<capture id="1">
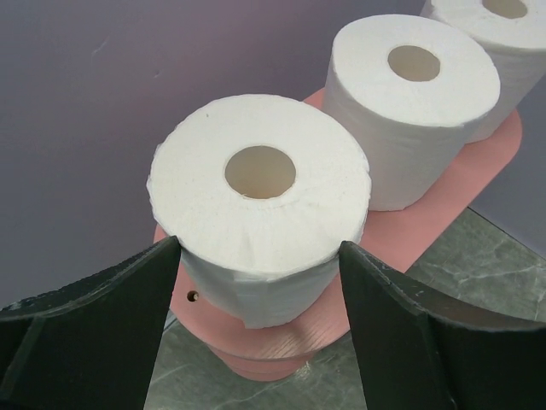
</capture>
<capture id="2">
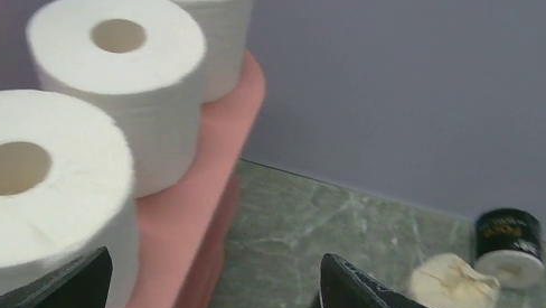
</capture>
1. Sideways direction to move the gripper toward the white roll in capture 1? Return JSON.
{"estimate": "right"}
